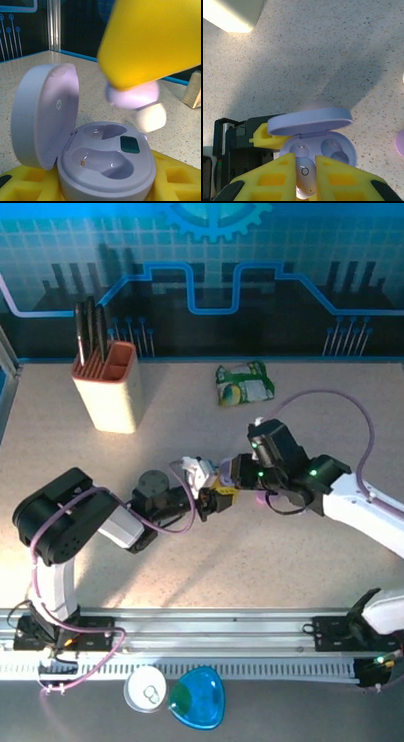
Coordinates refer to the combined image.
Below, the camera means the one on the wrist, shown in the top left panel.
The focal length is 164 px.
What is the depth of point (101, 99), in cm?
38.4
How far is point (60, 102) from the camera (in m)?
0.076
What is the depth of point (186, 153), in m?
0.267
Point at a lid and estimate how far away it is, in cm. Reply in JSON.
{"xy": [46, 115], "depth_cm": 6.0}
